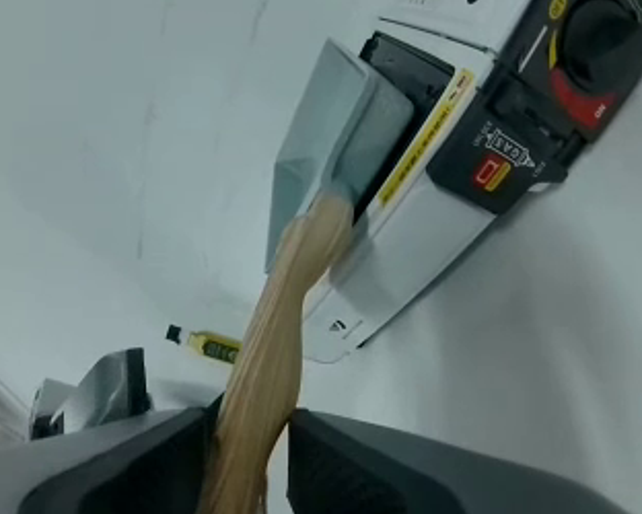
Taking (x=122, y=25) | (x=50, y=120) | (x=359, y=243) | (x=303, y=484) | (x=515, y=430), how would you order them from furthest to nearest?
1. (x=50, y=120)
2. (x=122, y=25)
3. (x=359, y=243)
4. (x=515, y=430)
5. (x=303, y=484)

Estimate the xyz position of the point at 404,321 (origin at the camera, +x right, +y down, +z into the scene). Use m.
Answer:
(0.070, 0.053, 0.260)

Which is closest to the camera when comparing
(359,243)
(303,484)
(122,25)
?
(303,484)

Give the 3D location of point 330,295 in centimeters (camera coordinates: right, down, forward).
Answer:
(0.7, 2.6, 21.9)

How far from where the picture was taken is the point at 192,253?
0.553 meters

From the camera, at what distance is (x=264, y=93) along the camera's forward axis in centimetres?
36.3

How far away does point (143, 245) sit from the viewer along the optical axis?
1.778ft

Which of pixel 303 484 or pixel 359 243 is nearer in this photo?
pixel 303 484

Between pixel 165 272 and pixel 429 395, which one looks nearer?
pixel 429 395

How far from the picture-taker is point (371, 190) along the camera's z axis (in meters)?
0.176

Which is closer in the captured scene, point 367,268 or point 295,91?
point 367,268

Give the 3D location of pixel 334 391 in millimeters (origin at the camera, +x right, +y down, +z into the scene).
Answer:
(18, 146, 330)

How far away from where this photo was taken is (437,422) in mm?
184

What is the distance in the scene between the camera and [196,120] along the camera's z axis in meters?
0.385

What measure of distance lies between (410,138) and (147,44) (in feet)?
1.195

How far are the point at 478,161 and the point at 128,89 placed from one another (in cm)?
43.4

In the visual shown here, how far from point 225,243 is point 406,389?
40.5cm

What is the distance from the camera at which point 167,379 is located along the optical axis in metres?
0.966

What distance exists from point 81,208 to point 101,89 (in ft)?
0.832

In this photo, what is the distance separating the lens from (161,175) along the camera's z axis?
1.449ft

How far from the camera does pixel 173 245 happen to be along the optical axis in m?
0.540

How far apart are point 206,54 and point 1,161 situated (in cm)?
48.7

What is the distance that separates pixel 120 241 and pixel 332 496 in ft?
2.026
